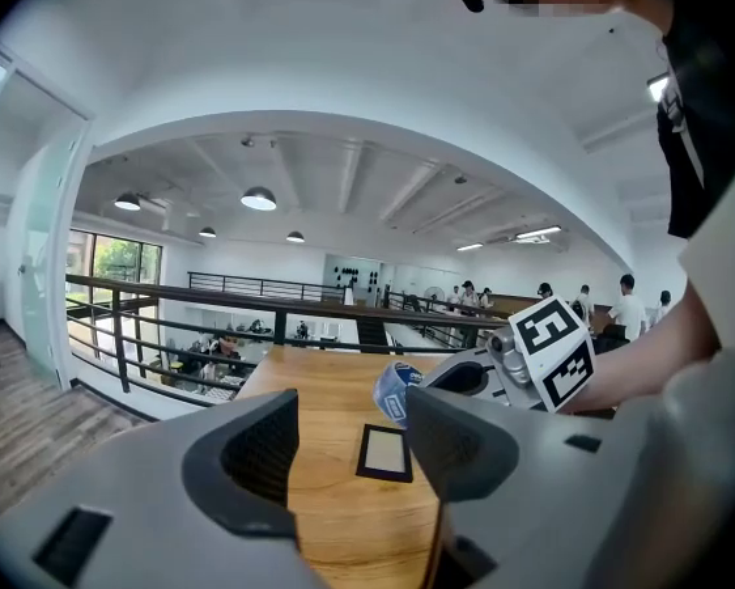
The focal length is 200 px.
Prompt: Along the viewing direction, how far away is the tape at <396, 389> in metres? Round it. Format: JSON
Response: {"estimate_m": 0.2}

Prompt: Along the viewing direction, how far away is point <335, 466> in metres? Round it. Format: JSON
Response: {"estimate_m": 0.3}

Prompt: Along the viewing direction, how far away is point <334, 279> in metres? Round it. Format: JSON
Response: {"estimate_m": 6.4}

Prompt: Along the viewing direction, how far away is point <208, 187> in metres? Round it. Format: JSON
Response: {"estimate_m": 4.0}

Prompt: Along the viewing direction, how far away is point <489, 204> in metres? Round it. Format: JSON
Response: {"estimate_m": 4.1}

Prompt: Along the viewing direction, how far away is point <410, 242> in metres? Round it. Format: JSON
Response: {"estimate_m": 6.5}

Prompt: Which one is less deep in the scene, point <317, 219> or point <194, 210>? Format: JSON
Response: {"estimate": "point <194, 210>"}

Prompt: Estimate how far point <208, 187> lies from the tape at <396, 389> in the physical scene. (in metres) Round it. Format: JSON
Response: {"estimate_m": 6.4}

